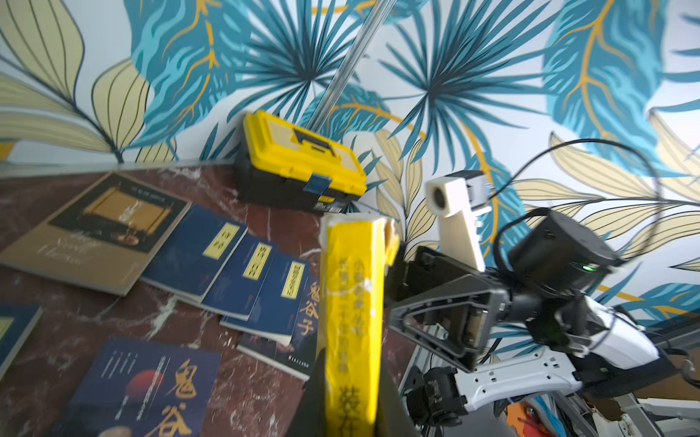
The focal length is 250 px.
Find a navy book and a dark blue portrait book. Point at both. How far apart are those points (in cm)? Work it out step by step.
Navy book: at (188, 263), depth ≈ 45.1 cm
Dark blue portrait book: at (273, 314), depth ≈ 47.2 cm
Difference across the image ≈ 17.9 cm
Depth difference = 47.2 - 45.1 = 2.1 cm
Total distance = √(difference across the image² + depth difference²) = √(17.9² + 2.1²) = 18.0 cm
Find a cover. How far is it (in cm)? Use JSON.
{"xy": [93, 246], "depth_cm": 37.8}
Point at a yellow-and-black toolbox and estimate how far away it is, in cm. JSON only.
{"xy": [297, 170], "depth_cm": 60.4}
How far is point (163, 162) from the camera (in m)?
0.590
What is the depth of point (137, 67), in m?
0.431
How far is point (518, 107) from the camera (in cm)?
58.9
